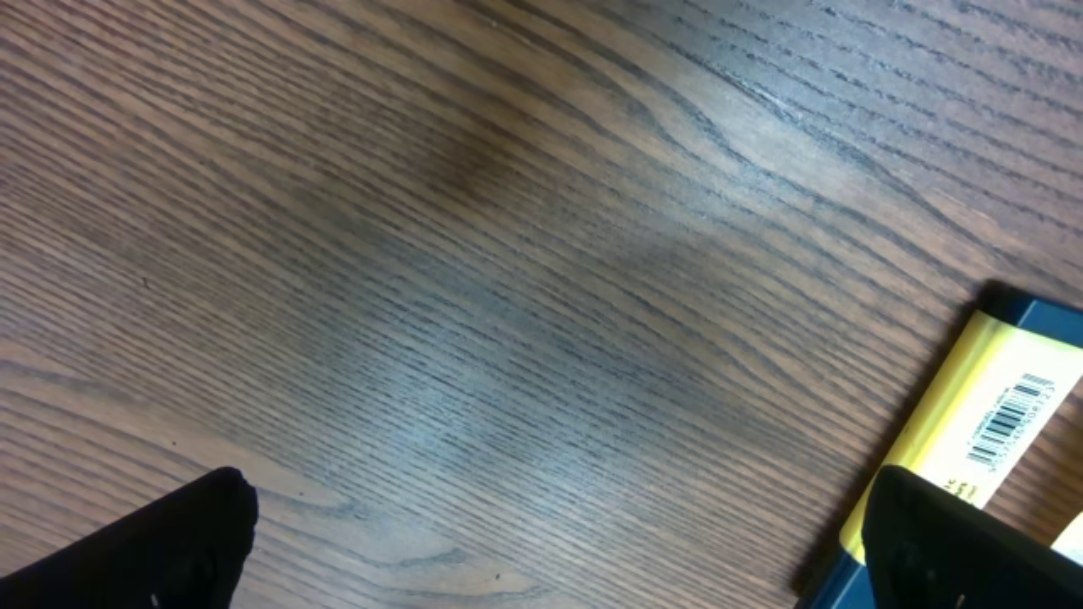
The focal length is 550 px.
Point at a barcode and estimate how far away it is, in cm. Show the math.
Position in the image: (1012, 415)
Opposite edges: (978, 460), (1039, 377)
Apparent span = √((1039 − 978)² + (460 − 377)²) = 103 px
Physical span ≈ 2.5 cm
Distance from the camera = focal length × physical span / apparent span = 550 × 2.5 / 103 = 13.3 cm
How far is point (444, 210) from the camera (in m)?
0.144
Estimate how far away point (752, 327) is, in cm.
14.7
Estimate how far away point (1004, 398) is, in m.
0.132
